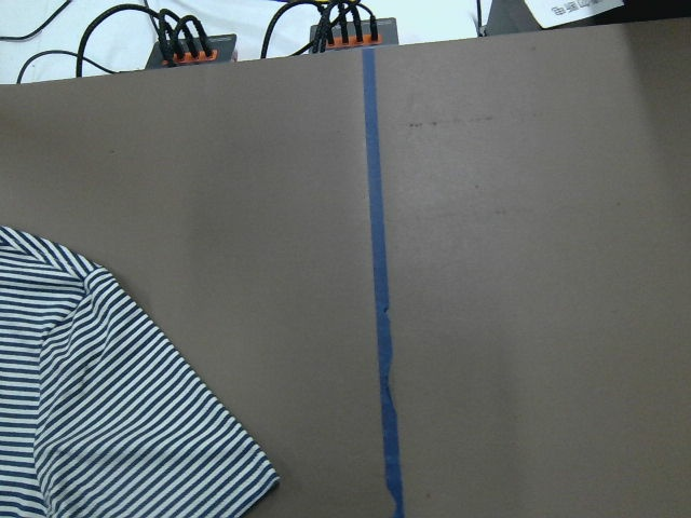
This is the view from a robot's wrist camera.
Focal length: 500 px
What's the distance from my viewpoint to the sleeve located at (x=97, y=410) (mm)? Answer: 349 millimeters
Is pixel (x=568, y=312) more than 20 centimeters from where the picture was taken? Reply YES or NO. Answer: YES
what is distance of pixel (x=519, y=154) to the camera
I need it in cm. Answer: 38.0 centimeters
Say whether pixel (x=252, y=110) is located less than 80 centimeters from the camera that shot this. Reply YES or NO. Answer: YES
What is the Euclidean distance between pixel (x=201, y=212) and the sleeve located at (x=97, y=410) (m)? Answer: 0.160 meters
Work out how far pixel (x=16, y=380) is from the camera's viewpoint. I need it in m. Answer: 0.361 meters
